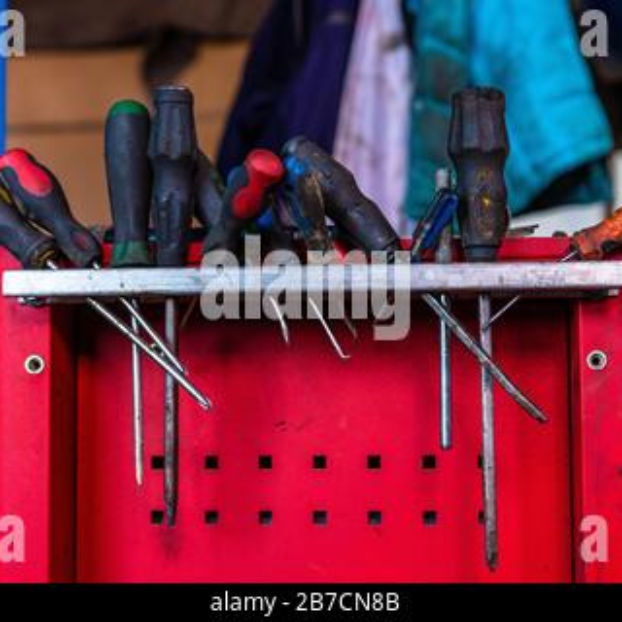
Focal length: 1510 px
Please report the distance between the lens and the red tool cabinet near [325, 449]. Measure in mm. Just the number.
1073
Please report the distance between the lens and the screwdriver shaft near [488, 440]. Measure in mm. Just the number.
985
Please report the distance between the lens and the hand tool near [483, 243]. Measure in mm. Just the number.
1000
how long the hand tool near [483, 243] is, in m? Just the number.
0.317
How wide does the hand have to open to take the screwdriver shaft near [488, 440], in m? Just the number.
0.006
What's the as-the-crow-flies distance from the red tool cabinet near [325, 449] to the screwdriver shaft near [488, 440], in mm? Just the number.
139
